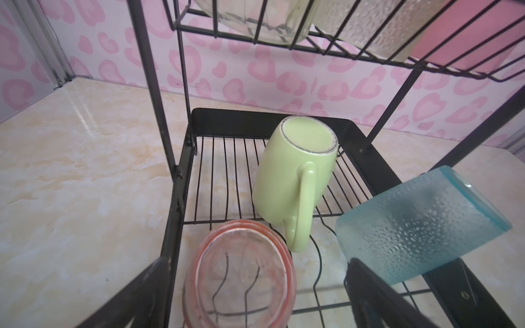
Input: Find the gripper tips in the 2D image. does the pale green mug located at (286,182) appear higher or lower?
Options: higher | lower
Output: higher
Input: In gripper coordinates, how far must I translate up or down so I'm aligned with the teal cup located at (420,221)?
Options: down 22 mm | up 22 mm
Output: down 22 mm
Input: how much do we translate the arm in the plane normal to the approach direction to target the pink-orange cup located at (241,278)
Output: Left 7 mm / down 16 mm.
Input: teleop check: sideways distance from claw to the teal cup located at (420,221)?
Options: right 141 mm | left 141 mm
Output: right 141 mm
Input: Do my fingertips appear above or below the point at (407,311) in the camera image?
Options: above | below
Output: above
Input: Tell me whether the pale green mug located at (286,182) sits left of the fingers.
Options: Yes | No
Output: No
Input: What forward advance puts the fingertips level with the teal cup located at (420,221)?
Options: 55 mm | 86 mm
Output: 55 mm
